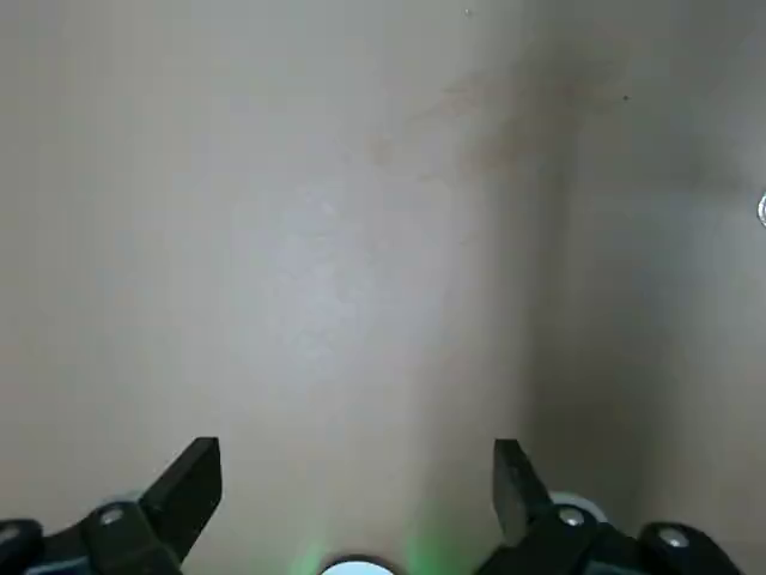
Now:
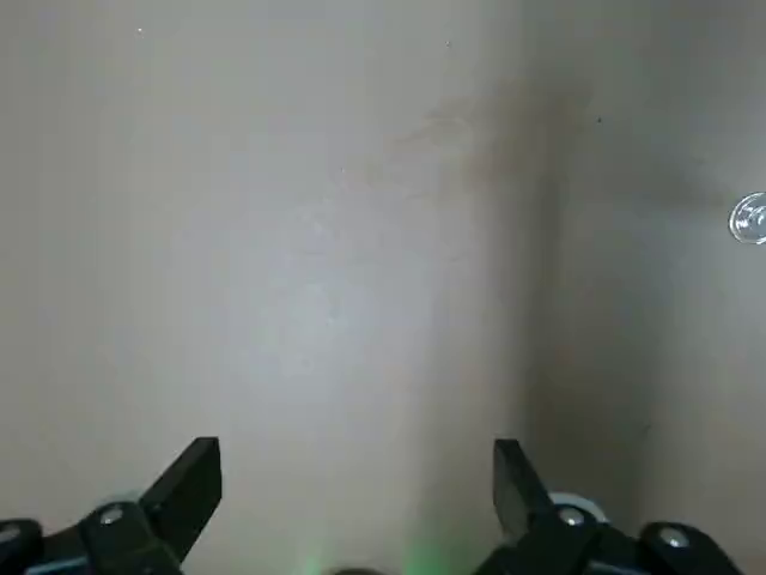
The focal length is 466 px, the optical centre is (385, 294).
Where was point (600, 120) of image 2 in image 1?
[620, 100]
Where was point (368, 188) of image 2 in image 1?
[375, 171]
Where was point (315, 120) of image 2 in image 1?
[320, 98]
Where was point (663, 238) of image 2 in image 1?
[682, 226]
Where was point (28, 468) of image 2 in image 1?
[22, 458]
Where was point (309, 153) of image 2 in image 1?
[313, 133]
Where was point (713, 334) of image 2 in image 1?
[731, 325]
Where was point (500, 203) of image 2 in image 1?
[514, 187]
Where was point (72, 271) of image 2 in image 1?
[65, 255]
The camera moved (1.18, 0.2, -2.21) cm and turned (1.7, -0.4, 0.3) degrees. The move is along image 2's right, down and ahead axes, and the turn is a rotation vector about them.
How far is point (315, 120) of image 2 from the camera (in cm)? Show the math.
In image 1: (320, 98)
Lens distortion: small
With the camera's turn undone = (320, 98) rotated by (-1.7, 0.4, -0.3) degrees = (323, 115)
Parallax in x = 323 − 315 = 8 px, too small to triangulate
Depth by eye ≈ 54.4 cm
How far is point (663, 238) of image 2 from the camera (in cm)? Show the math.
In image 1: (682, 226)
Lens distortion: small
With the camera's turn undone = (682, 226) rotated by (-1.7, 0.4, -0.3) degrees = (685, 238)
Parallax in x = 685 − 663 = 22 px
Pixels from centre = 685 − 385 = 300 px
Depth = (focal length × move right − pixels from centre × move ahead) / parallax = (466 × 1.18 − 300 × (-2.21)) / 22 = (549.88 − (-663)) / 22 = 1212.88 / 22 = 55.1 cm
